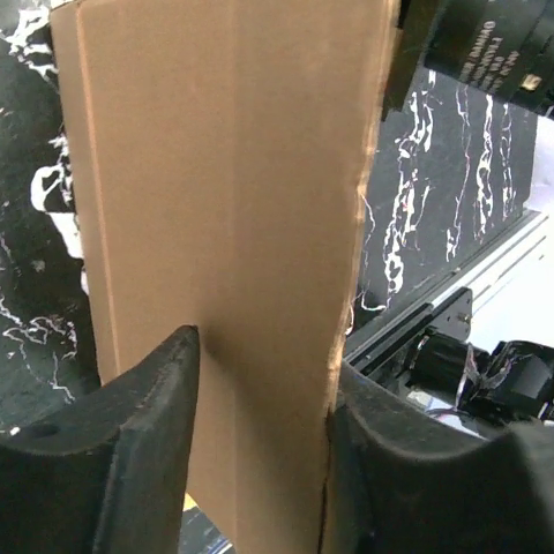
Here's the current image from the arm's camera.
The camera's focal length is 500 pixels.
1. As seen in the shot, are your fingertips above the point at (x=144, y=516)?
yes
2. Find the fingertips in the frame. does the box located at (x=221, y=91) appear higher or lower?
higher
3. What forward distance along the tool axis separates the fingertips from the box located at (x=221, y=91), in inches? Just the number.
1.0
